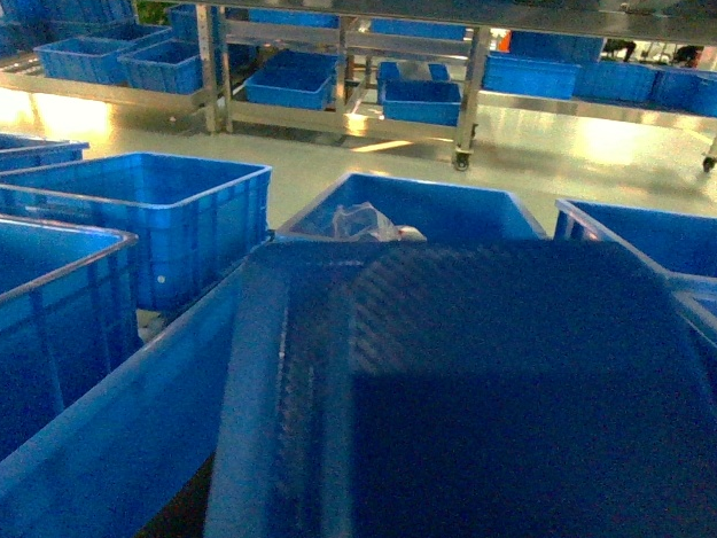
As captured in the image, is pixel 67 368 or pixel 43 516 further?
pixel 67 368

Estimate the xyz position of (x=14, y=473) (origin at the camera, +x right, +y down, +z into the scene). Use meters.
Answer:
(-0.149, 0.089, 0.202)

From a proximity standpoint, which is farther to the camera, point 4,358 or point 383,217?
point 383,217

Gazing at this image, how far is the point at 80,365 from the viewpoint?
1.455 feet

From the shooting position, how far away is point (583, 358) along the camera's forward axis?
0.108 metres

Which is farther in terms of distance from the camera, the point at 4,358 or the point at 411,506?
the point at 4,358

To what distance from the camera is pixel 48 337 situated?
39.8cm

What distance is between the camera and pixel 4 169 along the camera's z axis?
865 millimetres

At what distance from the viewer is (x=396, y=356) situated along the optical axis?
109mm

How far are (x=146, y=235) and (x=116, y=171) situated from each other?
0.416 m

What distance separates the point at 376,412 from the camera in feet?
0.336

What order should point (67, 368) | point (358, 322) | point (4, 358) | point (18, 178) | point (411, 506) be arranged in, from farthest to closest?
point (18, 178)
point (67, 368)
point (4, 358)
point (358, 322)
point (411, 506)

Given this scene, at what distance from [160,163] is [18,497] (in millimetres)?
922

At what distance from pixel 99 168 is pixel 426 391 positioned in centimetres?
98.0

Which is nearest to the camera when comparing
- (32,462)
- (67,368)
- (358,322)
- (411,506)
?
(411,506)

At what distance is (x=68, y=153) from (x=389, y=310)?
1.130 meters

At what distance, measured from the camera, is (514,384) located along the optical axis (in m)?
0.103

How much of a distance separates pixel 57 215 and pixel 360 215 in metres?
0.431

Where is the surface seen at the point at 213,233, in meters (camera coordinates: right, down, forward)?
(-0.234, -0.057, 0.760)

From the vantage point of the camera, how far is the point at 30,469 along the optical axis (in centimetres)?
20.5

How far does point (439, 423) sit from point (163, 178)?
1.049 meters

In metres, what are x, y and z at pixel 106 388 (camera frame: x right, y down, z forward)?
(-0.141, 0.067, 0.260)

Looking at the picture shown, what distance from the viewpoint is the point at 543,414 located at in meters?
0.101
